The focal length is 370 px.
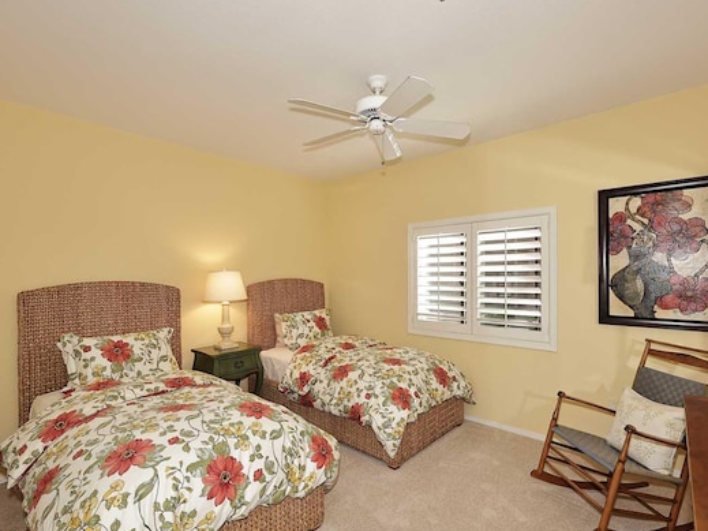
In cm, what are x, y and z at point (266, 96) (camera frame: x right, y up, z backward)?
(-58, 114, -259)

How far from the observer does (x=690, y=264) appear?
7.89 ft

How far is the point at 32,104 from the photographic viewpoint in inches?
111

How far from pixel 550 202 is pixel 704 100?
3.64ft

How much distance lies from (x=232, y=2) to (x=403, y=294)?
304cm

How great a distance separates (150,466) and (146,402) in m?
0.73

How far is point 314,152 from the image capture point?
3727 millimetres

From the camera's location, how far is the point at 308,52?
207 cm

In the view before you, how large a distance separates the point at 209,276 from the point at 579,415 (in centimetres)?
344

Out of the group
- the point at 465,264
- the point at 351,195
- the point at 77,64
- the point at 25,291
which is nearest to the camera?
the point at 77,64

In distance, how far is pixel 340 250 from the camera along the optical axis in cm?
481

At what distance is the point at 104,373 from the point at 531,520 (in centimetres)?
295

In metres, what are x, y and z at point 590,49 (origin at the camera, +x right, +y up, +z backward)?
(1.31, 1.19, -2.04)

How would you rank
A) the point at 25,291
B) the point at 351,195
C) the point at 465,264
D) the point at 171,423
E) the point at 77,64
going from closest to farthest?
the point at 171,423
the point at 77,64
the point at 25,291
the point at 465,264
the point at 351,195

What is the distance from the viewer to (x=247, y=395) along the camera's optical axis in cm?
229

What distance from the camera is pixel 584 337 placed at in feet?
9.45

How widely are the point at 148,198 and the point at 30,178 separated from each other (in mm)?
778

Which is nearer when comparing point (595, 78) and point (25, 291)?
point (595, 78)

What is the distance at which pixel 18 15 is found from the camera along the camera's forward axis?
6.07 feet

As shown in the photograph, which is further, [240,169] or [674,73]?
[240,169]

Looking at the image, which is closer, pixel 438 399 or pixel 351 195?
pixel 438 399

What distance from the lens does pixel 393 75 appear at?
2298 millimetres

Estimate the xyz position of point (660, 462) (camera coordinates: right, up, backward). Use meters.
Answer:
(1.64, -1.05, -1.91)
